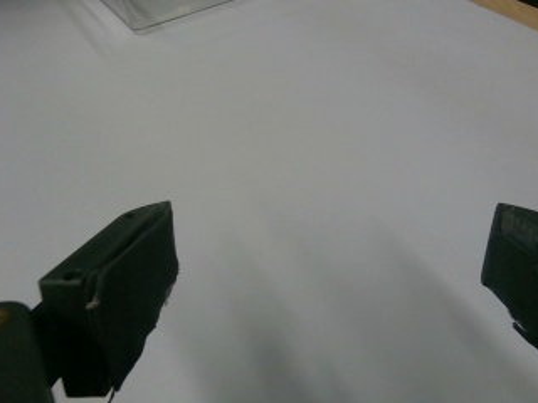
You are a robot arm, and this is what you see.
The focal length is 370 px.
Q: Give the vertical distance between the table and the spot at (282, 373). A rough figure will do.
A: 0 cm
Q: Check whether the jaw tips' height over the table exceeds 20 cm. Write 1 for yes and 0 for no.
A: 0
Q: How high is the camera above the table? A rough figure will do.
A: 18 cm
